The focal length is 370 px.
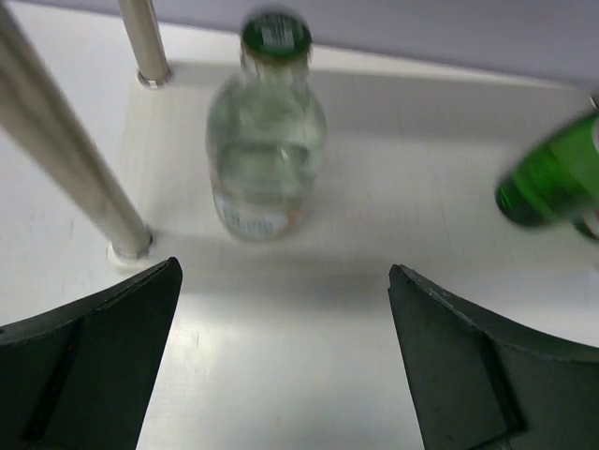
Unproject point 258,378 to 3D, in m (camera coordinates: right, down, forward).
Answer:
(-0.033, 0.125, 0.303)

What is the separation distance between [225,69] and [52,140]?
0.228 metres

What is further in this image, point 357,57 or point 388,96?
point 357,57

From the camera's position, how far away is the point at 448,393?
0.091 metres

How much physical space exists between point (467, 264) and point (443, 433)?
22.8 centimetres

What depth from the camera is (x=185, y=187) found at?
0.942 feet

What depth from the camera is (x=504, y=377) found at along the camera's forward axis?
0.067m

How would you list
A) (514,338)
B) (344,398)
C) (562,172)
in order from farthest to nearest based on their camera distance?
(344,398)
(562,172)
(514,338)

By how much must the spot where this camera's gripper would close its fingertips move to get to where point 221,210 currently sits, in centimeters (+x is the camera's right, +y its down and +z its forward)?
(-4.4, -2.9, 8.8)

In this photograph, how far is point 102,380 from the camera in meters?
0.091

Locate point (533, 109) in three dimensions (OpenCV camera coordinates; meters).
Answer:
(0.242, -0.121, 0.373)

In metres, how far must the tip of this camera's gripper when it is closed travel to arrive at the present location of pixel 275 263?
0.126

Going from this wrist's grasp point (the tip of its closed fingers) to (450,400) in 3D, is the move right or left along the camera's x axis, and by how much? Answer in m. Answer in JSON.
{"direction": "right", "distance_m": 0.044}

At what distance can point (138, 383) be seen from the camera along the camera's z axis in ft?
0.368

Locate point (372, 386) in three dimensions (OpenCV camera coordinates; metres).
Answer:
(0.064, 0.137, 0.313)

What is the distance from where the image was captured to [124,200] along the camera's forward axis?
8.23 inches

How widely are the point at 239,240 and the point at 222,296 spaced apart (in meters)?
0.074

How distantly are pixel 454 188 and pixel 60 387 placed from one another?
0.318 meters

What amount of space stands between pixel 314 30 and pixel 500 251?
317mm

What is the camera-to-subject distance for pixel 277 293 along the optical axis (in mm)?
331

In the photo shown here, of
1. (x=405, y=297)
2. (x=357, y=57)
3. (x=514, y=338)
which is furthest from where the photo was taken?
(x=357, y=57)

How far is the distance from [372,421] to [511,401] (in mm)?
272

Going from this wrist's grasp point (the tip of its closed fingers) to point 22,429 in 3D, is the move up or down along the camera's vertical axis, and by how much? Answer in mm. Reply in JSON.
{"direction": "down", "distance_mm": 20}

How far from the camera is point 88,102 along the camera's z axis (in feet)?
1.241

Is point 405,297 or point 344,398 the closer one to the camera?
point 405,297

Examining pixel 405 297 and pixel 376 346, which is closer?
pixel 405 297

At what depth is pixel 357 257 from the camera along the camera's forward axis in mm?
286
